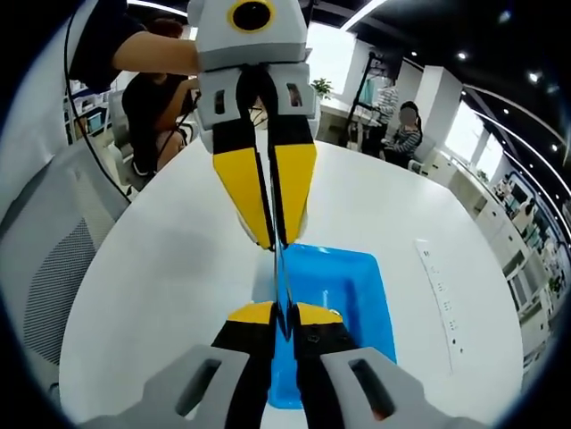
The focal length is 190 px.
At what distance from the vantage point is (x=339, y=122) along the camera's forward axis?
7.526ft

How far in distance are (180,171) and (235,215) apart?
0.613 feet

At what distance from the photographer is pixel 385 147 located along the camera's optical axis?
1.730m

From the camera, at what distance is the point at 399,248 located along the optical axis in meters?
0.313

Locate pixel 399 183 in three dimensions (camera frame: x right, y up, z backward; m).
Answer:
(0.379, 0.116, -0.544)

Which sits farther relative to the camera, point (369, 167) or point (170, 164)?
point (369, 167)

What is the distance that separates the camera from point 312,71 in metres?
3.064

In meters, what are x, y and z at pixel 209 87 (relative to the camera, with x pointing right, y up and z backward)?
(-0.051, 0.086, -0.095)

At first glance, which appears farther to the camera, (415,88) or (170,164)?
(415,88)

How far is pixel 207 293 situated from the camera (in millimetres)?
192

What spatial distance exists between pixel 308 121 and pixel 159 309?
9.07 inches

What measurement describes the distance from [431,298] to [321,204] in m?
0.279

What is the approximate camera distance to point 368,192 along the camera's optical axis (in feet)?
1.443

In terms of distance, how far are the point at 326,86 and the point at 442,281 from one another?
3.061 metres

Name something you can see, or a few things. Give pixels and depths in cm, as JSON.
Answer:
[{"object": "container", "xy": [343, 286], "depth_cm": 23.2}]

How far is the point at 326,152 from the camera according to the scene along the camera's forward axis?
57.3cm

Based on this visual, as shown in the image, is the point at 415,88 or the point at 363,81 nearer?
the point at 363,81

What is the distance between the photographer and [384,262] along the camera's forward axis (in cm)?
27.9
